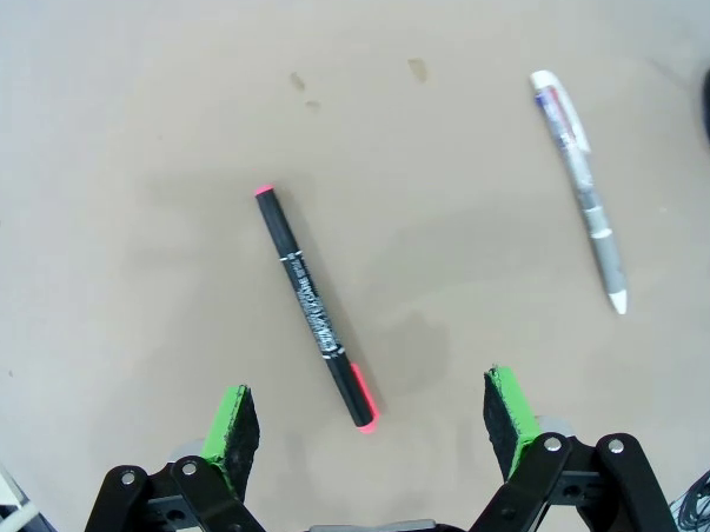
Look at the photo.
Estimate the real-world distance between the silver-white pen near (581, 183) and the spot at pixel (669, 24). Report lengths in cm. Just the number.
14.7
Checking: how far is the spot at pixel (30, 185) from my camera right now? Report lengths in cm. Just the number.
18.2
The silver-white pen near (581, 183) is less than 10 centimeters from camera, true? (yes/no)
No
the depth at the spot at pixel (141, 248)? Report lengths in cm. Just the number.
19.3
Tell me the distance from the camera to the spot at pixel (419, 409). Report lengths in cm. Just the number.
21.8
So how far away from us is the spot at pixel (398, 92) in this picture? Report lengths in cm. Just the number.
19.1
Looking at this photo, what's the depth of the spot at pixel (669, 24)? Report lengths in cm. Just the number.
19.1
